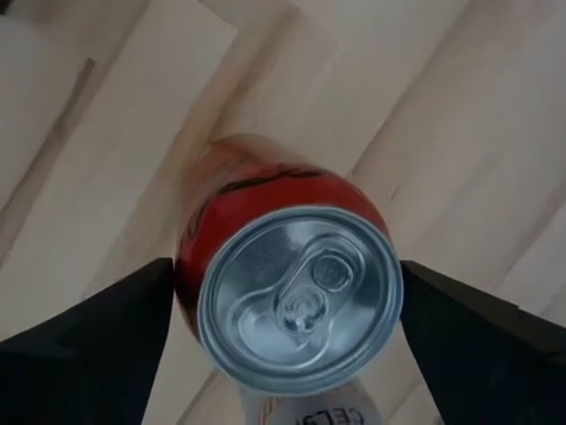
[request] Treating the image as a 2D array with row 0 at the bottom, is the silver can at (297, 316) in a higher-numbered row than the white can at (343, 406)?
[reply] Yes.
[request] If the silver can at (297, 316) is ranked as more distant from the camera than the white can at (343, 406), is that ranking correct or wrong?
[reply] Wrong.
